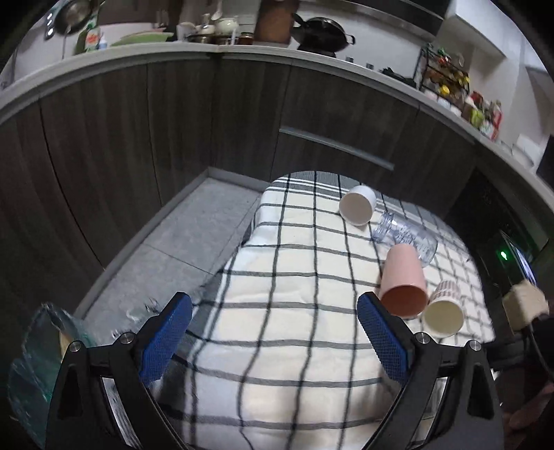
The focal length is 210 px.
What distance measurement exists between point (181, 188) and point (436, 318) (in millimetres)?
1159

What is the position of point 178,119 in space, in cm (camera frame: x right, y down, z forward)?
(-42.6, -51.1, 77.1)

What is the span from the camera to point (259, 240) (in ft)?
1.109

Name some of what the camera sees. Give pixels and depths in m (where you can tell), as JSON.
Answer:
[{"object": "clear bottle", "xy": [407, 238]}, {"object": "white cup", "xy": [358, 209], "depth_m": 0.386}, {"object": "pink cup", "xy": [403, 282], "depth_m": 0.237}, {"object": "patterned paper cup", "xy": [444, 309], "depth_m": 0.232}, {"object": "plastic bag", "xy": [35, 363]}]

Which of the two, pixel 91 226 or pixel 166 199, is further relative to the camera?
pixel 166 199

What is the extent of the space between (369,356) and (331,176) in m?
0.447

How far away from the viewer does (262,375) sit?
0.639 feet

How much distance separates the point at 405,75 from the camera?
3.032 ft

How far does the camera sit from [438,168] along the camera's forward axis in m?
0.798

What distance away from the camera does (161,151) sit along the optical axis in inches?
29.90

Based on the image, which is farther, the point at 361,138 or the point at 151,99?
the point at 361,138

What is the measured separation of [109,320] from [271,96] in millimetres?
1196

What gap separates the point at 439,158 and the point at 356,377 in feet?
3.479

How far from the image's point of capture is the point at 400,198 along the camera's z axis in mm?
987

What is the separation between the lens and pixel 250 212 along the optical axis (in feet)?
3.736

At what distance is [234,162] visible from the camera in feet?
3.833

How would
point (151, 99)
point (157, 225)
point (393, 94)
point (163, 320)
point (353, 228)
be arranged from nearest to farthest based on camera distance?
point (163, 320)
point (353, 228)
point (151, 99)
point (393, 94)
point (157, 225)

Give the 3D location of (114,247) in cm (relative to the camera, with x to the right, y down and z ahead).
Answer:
(-63.3, 4.9, 66.3)
